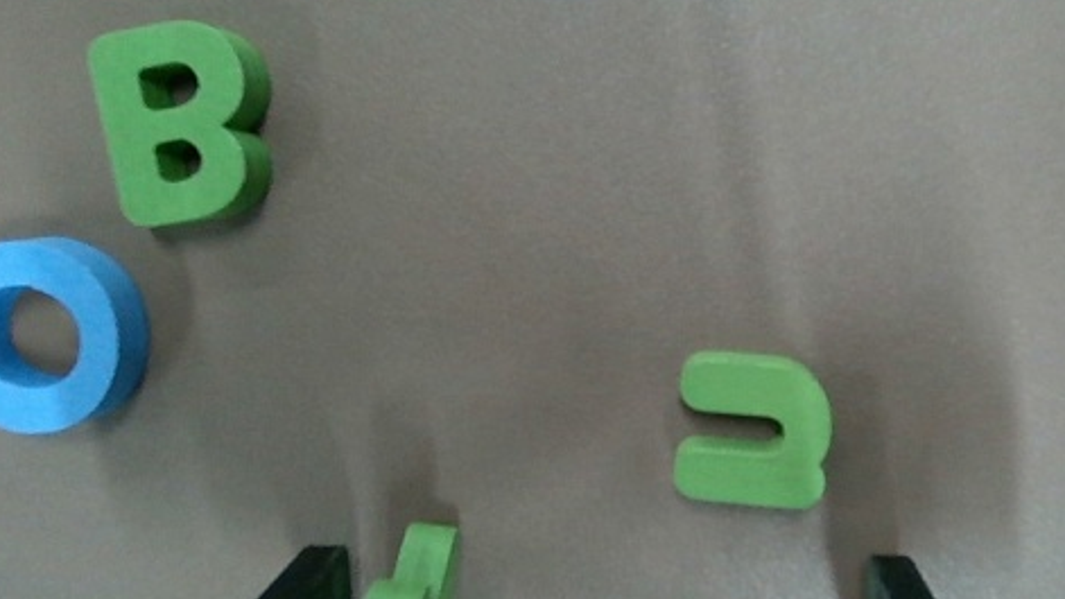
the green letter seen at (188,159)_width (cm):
2.5
